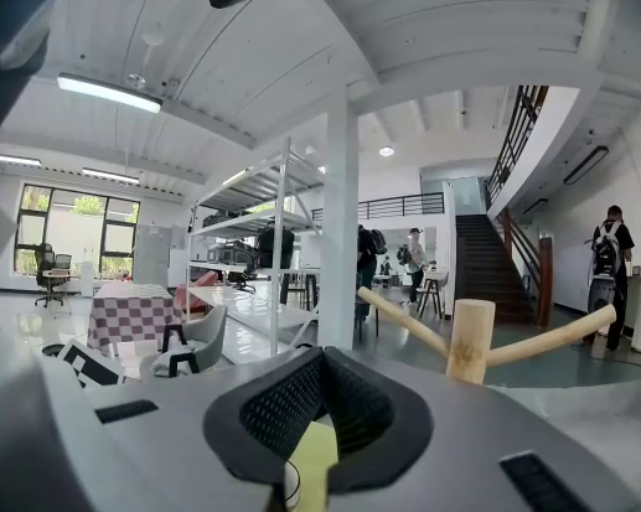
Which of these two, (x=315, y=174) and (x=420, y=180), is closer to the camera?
(x=315, y=174)

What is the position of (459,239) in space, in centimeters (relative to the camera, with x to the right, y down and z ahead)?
(210.8, -25.6, 244.4)

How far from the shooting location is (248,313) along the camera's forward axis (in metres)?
1.632

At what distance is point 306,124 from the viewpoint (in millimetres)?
1845

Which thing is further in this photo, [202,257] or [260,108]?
[202,257]

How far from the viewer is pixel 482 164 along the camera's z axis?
5060 millimetres

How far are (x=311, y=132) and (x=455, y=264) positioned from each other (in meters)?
2.706

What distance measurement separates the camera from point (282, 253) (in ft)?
4.119

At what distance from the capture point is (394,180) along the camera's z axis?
6585 mm

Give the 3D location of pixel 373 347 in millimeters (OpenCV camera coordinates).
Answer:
(510, 884, 1647)

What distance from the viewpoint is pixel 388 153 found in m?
5.793

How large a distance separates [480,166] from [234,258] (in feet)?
27.130

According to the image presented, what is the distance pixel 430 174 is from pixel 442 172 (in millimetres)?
441

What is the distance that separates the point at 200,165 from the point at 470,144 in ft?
26.169

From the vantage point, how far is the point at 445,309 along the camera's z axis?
248.8 centimetres

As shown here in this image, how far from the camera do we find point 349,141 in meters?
1.472

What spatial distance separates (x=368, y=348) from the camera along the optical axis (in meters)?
1.614

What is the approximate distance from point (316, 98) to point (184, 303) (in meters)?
3.476

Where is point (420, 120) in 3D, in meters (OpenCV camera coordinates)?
(3.143, -4.321, 4.761)

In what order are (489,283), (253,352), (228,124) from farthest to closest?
(489,283), (228,124), (253,352)

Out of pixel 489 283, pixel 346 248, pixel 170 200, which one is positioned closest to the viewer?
pixel 346 248

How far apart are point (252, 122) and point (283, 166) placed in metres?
1.526
